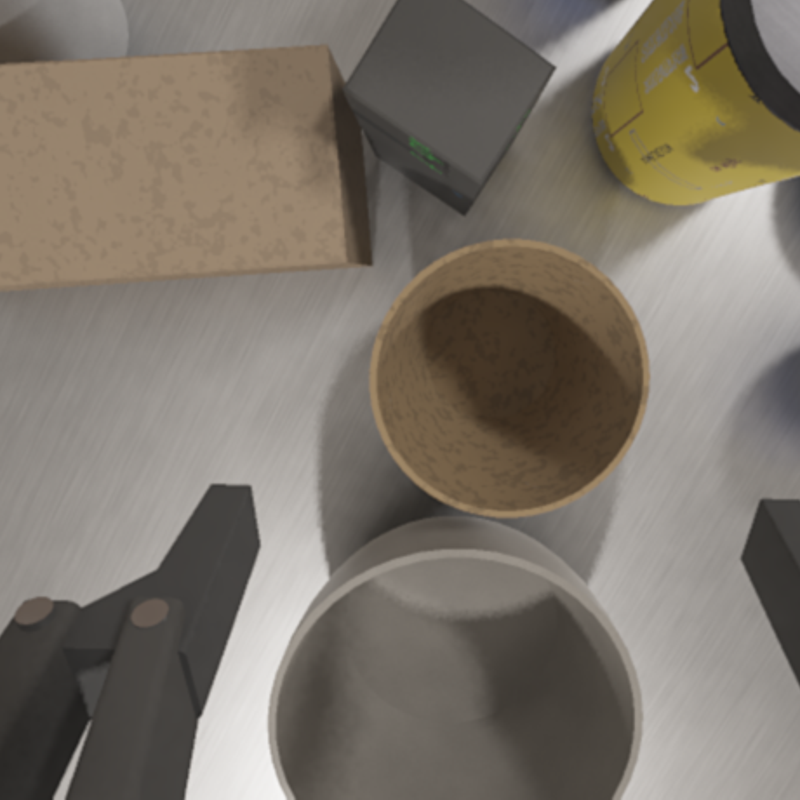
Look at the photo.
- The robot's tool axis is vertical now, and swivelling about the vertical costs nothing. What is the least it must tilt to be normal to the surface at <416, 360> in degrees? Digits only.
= 76
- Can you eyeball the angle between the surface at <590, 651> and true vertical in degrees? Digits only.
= 15
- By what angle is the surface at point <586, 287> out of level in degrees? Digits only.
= 82
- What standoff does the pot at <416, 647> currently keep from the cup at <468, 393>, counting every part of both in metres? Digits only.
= 0.011
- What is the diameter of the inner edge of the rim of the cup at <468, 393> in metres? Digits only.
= 0.074
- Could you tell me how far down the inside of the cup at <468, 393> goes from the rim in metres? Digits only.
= 0.068
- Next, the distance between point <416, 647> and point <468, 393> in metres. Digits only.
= 0.102
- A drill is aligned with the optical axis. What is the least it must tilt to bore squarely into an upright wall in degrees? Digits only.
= 80
